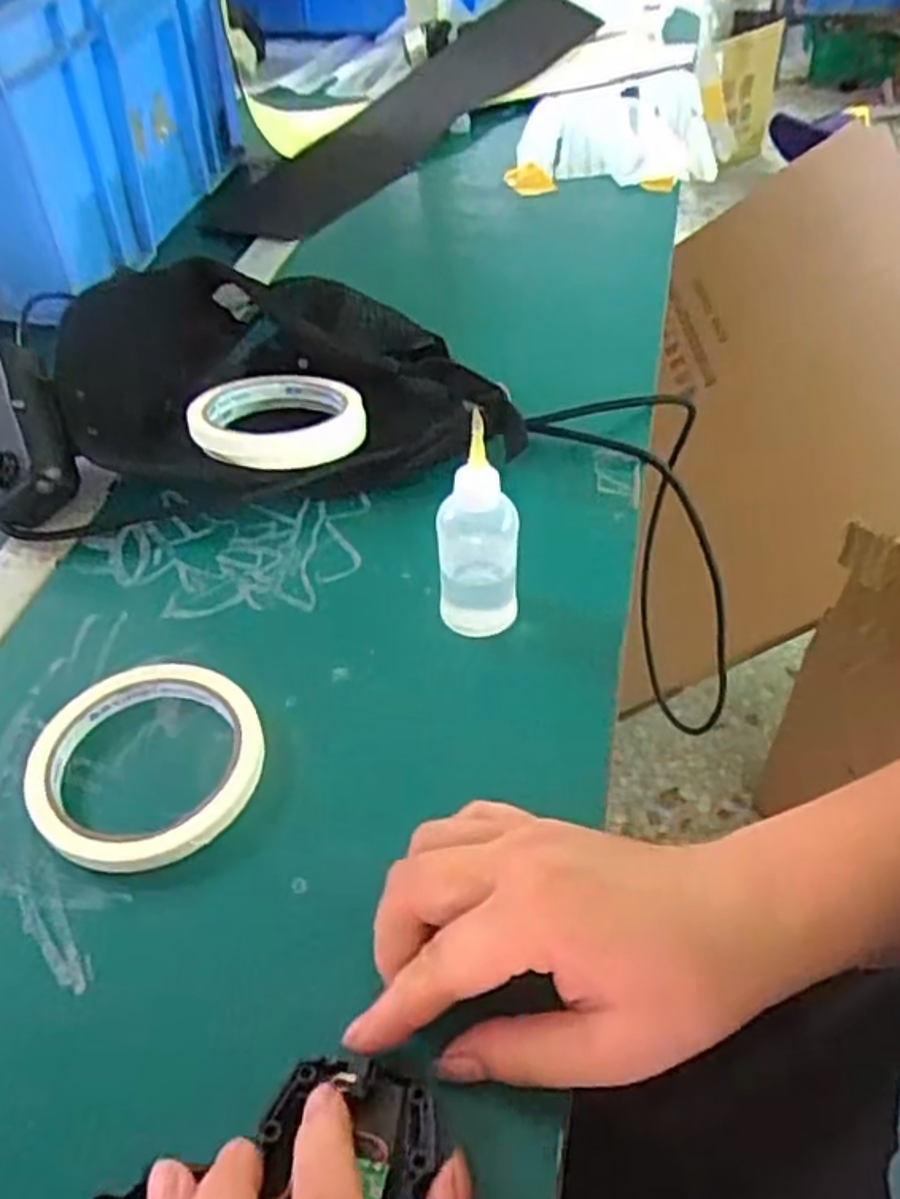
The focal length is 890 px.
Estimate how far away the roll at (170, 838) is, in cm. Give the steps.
Edges: (24, 768), (263, 768)
Real size ≈ 10.1 cm
Size in pixels = 263 − 24 = 239 px
Depth = focal length × real size ÷ size in pixels = 890 × 10.1 ÷ 239 = 37.6 cm
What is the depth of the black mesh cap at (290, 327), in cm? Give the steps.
Edges: (56, 398), (512, 401)
Real size ≈ 26.7 cm
Size in pixels = √((512 − 56)² + (401 − 398)²) = 456 px
Depth = focal length × real size ÷ size in pixels = 890 × 26.7 ÷ 456 = 52.1 cm
